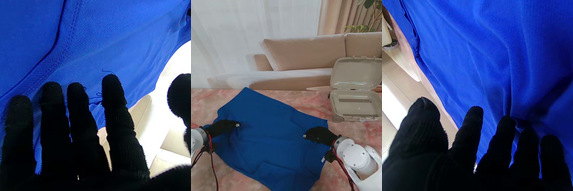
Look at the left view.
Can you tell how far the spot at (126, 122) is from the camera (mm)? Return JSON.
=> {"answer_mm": 101}
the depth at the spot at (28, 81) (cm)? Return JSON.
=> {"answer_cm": 11.1}
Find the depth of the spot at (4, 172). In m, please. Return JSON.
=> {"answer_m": 0.076}
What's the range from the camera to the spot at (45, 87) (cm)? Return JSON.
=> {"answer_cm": 11.5}
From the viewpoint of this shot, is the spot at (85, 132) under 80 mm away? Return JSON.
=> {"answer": false}
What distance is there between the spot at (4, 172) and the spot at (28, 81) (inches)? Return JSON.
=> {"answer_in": 2.5}
